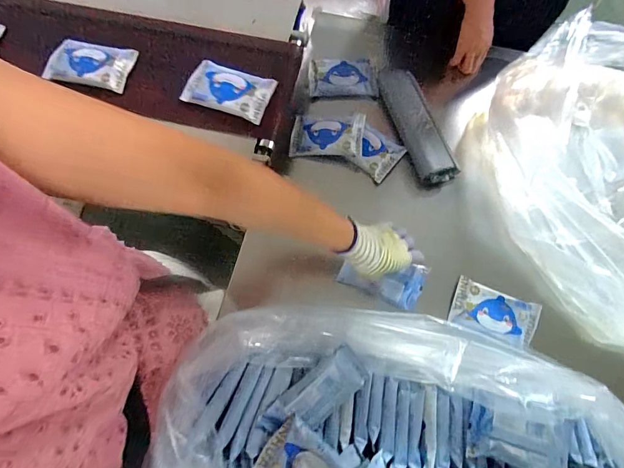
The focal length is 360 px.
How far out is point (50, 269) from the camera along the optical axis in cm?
25.4

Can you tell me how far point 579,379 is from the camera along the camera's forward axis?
1.339 ft

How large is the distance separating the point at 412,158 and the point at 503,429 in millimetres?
454

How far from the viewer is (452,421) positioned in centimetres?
47.2

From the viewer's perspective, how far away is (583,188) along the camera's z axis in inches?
24.03

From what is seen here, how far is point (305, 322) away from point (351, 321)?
2.44 inches

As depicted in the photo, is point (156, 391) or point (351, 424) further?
point (351, 424)

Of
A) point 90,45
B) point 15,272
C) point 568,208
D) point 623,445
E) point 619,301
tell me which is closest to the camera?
point 15,272

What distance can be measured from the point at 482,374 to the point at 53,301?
45.8 cm

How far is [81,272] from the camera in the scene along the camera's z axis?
276 mm

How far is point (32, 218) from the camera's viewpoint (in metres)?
0.24

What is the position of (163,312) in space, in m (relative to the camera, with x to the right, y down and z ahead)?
(-0.173, 0.093, 0.446)

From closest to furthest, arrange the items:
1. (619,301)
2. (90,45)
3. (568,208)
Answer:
(619,301) < (568,208) < (90,45)

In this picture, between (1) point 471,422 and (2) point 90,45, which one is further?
(2) point 90,45

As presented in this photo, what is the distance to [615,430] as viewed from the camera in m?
0.39

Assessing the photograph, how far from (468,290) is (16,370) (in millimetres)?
564

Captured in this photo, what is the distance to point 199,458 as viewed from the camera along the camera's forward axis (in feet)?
1.32

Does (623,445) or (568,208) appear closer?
(623,445)

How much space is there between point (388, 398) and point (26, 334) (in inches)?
16.62

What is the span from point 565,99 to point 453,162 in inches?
10.65

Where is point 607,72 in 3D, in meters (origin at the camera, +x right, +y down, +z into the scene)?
(0.595, -0.325, 0.656)

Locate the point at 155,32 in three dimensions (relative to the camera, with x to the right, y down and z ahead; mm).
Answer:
(-279, -367, 684)

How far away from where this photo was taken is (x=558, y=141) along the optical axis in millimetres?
630
